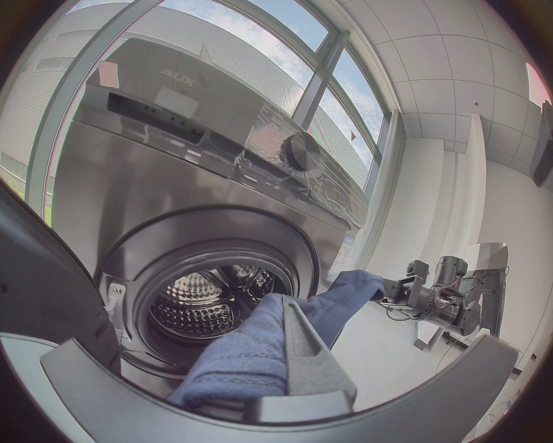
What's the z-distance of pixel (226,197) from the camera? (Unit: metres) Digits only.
0.174
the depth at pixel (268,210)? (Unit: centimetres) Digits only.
21.1
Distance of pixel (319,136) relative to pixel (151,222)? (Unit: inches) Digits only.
53.1
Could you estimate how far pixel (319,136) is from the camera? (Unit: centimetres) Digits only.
114.9
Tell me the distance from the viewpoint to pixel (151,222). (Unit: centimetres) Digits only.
13.7
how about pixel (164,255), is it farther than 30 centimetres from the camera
No
